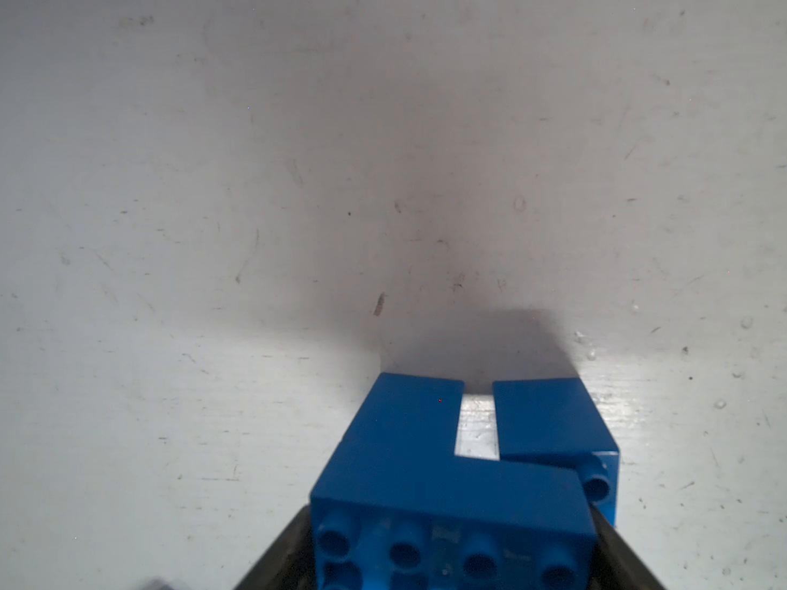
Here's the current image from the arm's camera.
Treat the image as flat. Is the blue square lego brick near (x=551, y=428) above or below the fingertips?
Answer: above
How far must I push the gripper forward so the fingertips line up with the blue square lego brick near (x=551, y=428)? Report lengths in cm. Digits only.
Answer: 1.8
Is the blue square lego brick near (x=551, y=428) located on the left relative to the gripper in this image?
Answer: no
